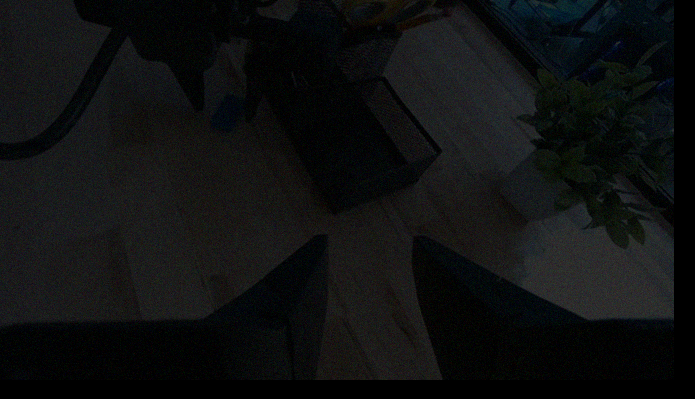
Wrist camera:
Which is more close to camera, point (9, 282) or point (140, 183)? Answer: Point (9, 282)
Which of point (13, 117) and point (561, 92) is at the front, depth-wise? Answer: Point (13, 117)
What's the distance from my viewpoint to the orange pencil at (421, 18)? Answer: 28.4 cm
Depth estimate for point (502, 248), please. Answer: 35.1 cm
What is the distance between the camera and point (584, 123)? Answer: 30.0 cm
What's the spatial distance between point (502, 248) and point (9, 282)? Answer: 39.7 cm
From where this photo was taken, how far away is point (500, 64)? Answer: 57.1 cm
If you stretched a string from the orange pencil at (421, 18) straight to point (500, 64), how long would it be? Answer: 35.8 cm
